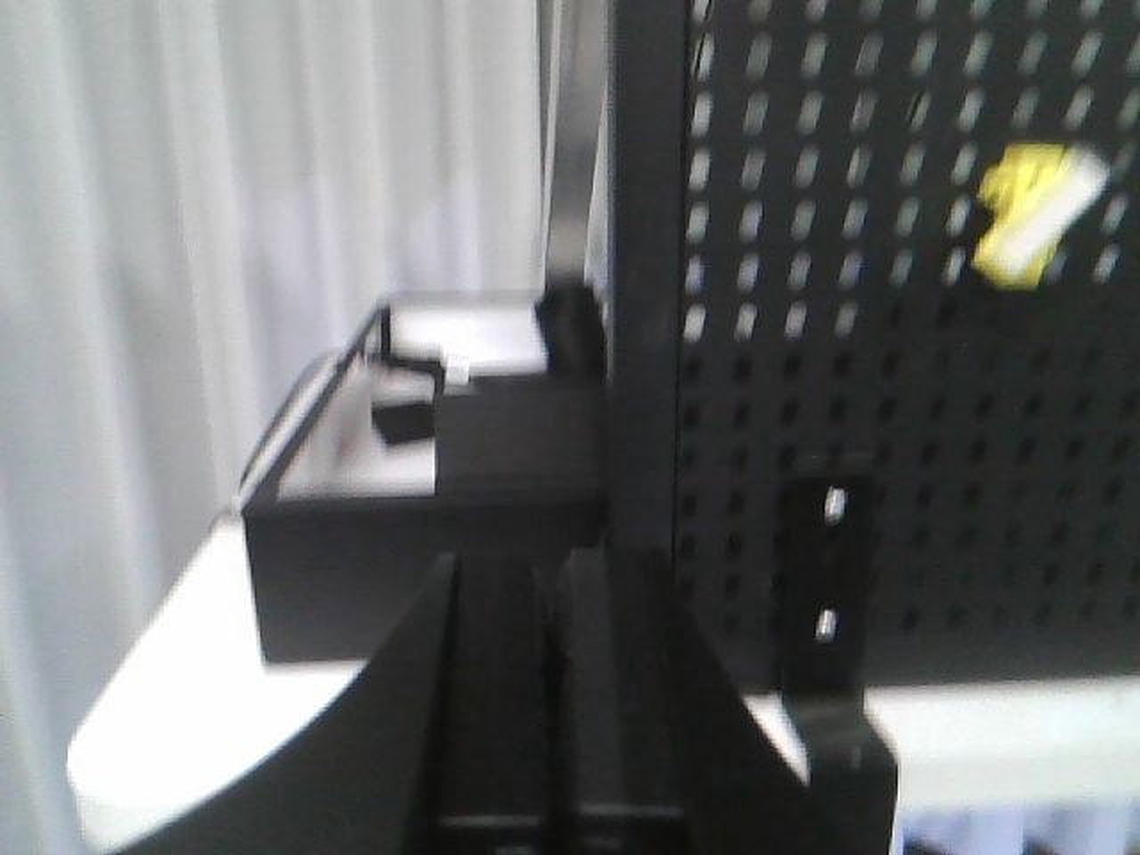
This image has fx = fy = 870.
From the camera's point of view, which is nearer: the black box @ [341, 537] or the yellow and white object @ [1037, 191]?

yellow and white object

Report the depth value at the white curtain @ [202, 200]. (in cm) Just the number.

97.4

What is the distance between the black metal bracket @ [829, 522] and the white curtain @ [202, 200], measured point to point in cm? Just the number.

86.8

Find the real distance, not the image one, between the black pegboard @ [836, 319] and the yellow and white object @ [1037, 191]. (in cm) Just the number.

6.6

